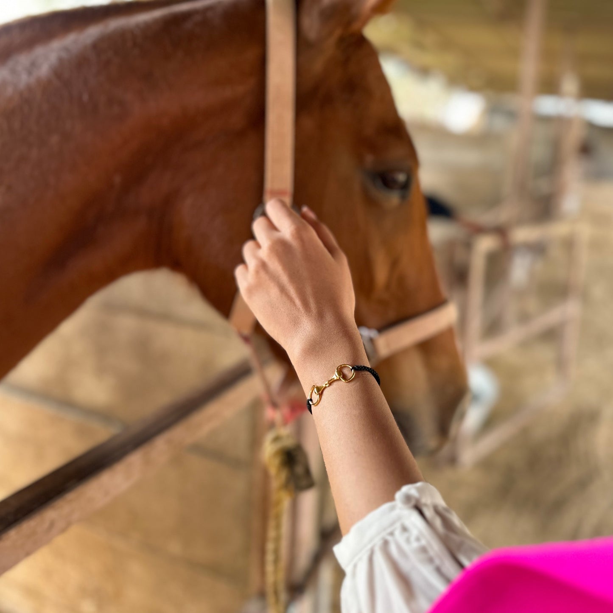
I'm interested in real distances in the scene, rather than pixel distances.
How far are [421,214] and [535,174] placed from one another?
5101 mm

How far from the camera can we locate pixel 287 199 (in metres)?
0.71

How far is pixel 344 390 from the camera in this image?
40 cm

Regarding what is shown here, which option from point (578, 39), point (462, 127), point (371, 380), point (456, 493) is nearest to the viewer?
point (371, 380)

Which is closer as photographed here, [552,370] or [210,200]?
[210,200]

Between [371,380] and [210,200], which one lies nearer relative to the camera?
[371,380]

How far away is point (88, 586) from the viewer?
1562 mm

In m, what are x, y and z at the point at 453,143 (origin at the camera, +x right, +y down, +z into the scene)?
(1.36, -1.51, 5.01)

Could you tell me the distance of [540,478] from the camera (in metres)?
2.53

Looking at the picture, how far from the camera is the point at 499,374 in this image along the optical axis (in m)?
3.64

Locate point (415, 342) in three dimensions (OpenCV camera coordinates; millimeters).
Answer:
(170, 56, 845)

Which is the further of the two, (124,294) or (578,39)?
(578,39)

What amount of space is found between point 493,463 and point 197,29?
249 centimetres

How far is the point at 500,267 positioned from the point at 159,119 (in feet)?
13.3

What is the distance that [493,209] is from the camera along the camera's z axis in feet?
14.3

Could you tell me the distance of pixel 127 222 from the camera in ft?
2.49

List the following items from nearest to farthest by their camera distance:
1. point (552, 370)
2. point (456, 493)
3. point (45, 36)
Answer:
point (45, 36)
point (456, 493)
point (552, 370)

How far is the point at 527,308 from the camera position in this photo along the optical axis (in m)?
4.73

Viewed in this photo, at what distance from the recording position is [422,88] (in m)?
10.6

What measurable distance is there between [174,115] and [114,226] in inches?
6.8

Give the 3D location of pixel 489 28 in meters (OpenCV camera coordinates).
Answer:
(1.59, -2.41, 4.69)

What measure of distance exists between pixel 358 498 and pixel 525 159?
11.3 ft

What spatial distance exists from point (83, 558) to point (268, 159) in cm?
140
